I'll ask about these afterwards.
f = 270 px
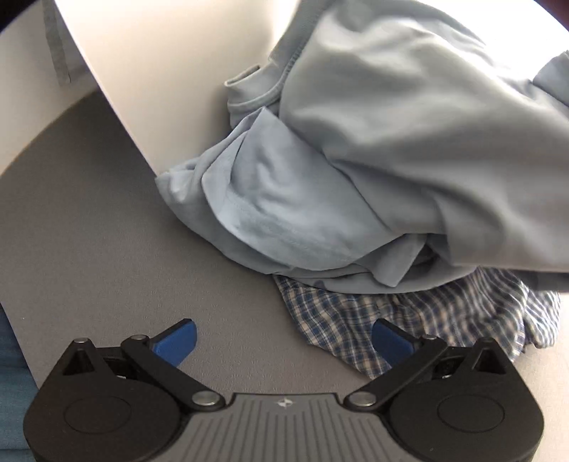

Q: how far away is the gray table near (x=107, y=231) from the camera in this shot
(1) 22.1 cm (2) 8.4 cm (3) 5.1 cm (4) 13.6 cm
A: (1) 22.1 cm
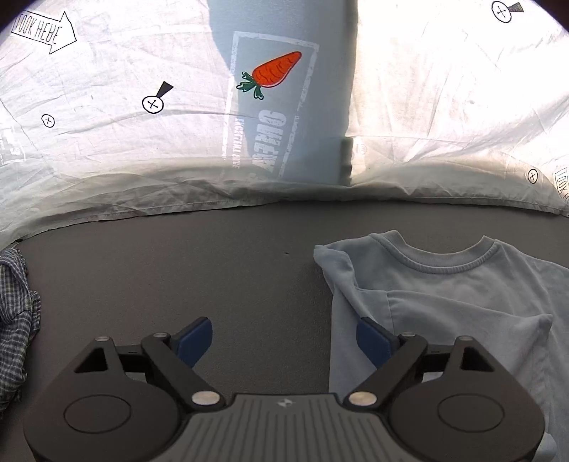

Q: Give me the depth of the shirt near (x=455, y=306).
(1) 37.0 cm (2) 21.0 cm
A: (2) 21.0 cm
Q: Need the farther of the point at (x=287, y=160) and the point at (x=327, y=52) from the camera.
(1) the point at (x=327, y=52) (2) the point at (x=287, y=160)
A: (2) the point at (x=287, y=160)
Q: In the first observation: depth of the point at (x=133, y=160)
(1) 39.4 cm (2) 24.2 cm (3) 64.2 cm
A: (2) 24.2 cm
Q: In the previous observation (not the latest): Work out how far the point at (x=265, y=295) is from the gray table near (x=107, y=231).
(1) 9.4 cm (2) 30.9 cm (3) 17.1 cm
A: (3) 17.1 cm
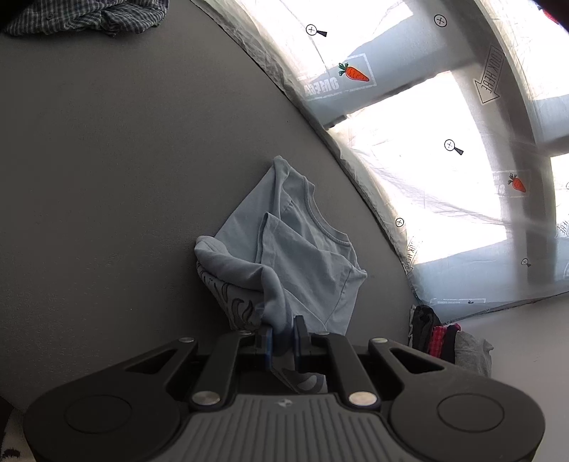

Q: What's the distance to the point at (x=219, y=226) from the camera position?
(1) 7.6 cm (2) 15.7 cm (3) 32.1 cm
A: (3) 32.1 cm
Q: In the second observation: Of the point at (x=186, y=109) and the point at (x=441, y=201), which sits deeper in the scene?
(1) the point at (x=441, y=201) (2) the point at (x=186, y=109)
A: (1) the point at (x=441, y=201)
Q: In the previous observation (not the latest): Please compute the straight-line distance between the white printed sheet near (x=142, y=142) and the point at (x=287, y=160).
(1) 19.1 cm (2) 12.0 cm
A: (1) 19.1 cm
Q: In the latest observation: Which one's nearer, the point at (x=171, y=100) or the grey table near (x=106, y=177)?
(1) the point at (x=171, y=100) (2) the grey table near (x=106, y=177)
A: (2) the grey table near (x=106, y=177)
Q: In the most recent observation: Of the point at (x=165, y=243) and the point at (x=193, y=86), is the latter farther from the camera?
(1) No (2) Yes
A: (2) Yes
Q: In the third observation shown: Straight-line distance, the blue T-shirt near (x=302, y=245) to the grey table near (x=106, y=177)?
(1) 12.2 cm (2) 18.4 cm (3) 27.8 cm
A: (3) 27.8 cm
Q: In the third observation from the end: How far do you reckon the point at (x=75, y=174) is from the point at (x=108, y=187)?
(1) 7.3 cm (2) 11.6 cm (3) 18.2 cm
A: (1) 7.3 cm
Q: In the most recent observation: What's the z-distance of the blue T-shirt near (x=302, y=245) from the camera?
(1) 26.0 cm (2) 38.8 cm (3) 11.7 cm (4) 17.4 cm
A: (2) 38.8 cm
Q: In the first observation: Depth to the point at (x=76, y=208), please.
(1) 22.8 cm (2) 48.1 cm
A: (1) 22.8 cm
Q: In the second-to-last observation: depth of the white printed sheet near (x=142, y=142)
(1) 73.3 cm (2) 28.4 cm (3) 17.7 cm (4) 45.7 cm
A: (2) 28.4 cm
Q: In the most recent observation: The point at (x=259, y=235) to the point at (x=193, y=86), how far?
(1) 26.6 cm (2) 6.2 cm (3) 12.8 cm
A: (1) 26.6 cm
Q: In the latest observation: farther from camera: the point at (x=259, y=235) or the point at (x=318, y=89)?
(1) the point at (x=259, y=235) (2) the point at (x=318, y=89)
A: (2) the point at (x=318, y=89)
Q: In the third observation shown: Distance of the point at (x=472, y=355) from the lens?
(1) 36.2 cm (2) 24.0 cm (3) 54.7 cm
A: (3) 54.7 cm
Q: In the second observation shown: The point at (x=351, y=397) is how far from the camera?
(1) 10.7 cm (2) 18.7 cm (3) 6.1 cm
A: (3) 6.1 cm
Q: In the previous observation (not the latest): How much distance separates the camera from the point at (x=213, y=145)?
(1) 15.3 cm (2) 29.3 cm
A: (2) 29.3 cm
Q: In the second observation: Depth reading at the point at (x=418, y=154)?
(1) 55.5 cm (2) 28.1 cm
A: (2) 28.1 cm
